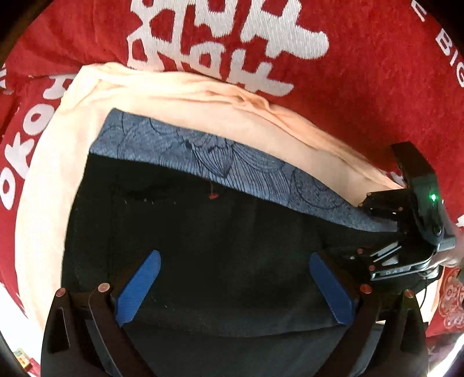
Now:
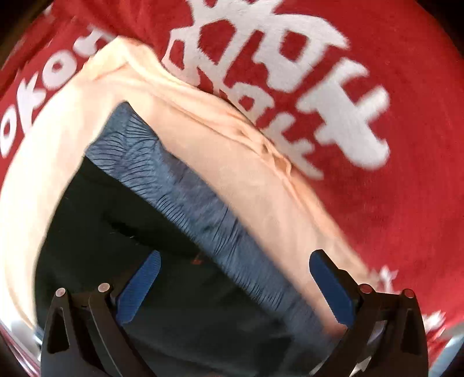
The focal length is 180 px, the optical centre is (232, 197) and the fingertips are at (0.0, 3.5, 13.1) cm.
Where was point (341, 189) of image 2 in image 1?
[313, 89]
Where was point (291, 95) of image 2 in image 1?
[233, 34]
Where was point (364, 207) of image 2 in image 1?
[341, 93]
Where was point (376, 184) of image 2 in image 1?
[335, 66]
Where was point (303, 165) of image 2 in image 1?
[273, 87]
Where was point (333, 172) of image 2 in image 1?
[299, 75]
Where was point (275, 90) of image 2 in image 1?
[220, 37]
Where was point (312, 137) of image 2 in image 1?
[265, 57]
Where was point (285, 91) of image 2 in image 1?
[227, 34]
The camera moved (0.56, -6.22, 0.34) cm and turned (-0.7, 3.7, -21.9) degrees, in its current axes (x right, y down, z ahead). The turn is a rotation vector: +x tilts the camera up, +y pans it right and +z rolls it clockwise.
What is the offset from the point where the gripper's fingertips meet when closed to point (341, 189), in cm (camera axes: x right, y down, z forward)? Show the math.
Same point in image 1: (313, 89)
Lens distortion: too large to triangulate
Depth by eye ~ 14.7 cm
Right of the camera ~ 10.3 cm
Down from the camera ~ -0.7 cm
Offset = (right, down, depth) - fingertips = (10.3, -0.7, 14.7) - (0.0, 3.5, 13.1) = (10.3, -4.2, 1.6) cm
Between the fingers? no
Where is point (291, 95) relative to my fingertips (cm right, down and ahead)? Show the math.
Same point in image 1: (233, 34)
Lens distortion: too large to triangulate
Depth by eye ~ 11.3 cm
Right of the camera ~ 4.4 cm
Down from the camera ~ -7.6 cm
Offset = (right, down, depth) - fingertips = (4.4, -7.6, 11.3) - (0.0, 3.5, 13.1) = (4.4, -11.1, -1.8) cm
Between the fingers? no
